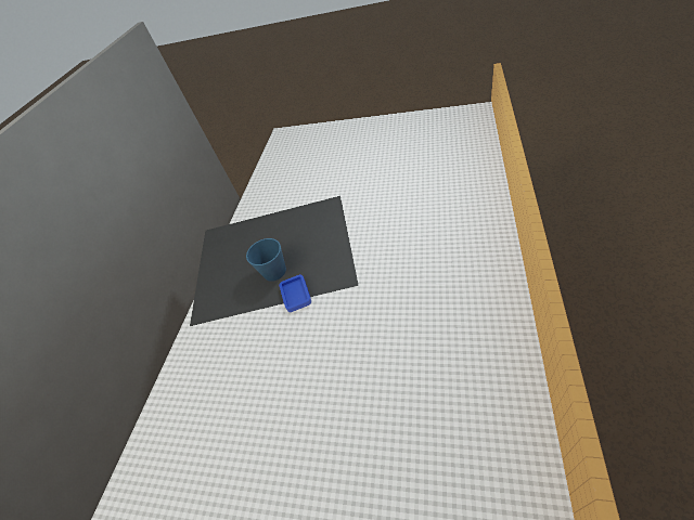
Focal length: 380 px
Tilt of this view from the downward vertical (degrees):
42
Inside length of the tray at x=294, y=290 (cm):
7.5
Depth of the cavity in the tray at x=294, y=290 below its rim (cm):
0.9
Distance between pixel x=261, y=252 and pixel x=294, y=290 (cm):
13.8
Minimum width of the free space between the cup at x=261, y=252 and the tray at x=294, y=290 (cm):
2.4
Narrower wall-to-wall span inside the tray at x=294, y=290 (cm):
4.9
